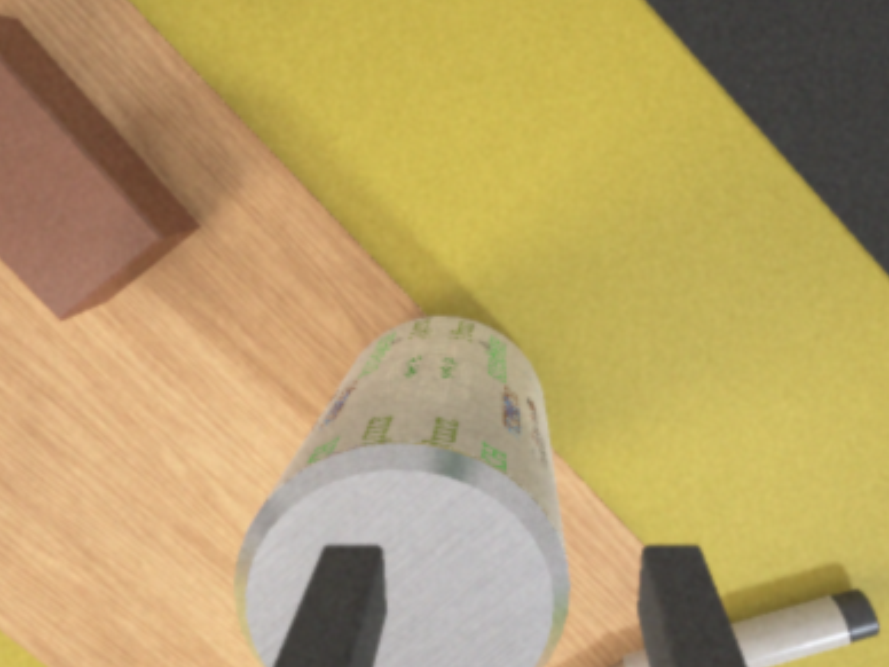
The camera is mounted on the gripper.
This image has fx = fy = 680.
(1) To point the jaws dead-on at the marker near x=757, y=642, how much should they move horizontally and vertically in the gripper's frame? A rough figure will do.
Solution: 93 mm to the right, 135 mm down.
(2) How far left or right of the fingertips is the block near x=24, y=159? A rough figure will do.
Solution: 144 mm to the left.
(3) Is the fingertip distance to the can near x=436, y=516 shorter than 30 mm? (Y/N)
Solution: N.
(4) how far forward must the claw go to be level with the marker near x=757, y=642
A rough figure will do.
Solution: 124 mm.
